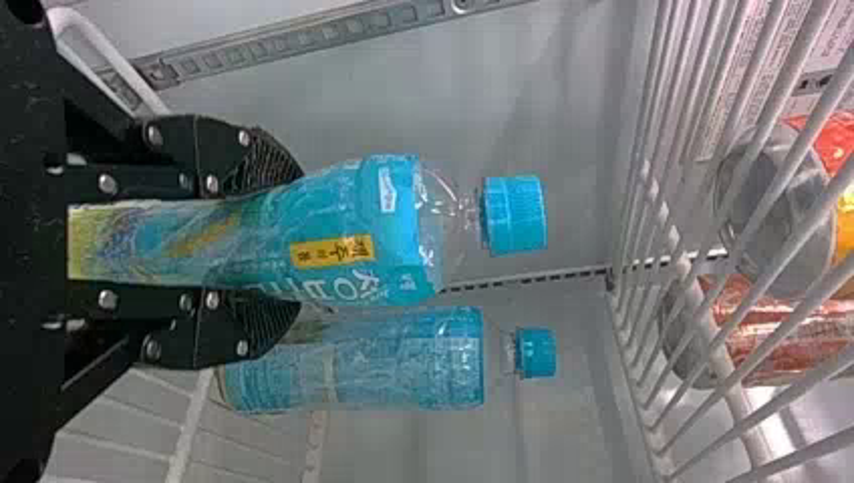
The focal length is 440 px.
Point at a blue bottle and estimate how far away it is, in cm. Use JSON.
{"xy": [413, 359], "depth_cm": 25.3}
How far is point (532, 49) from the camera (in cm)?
23.8
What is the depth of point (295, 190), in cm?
14.3
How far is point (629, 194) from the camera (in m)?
0.313
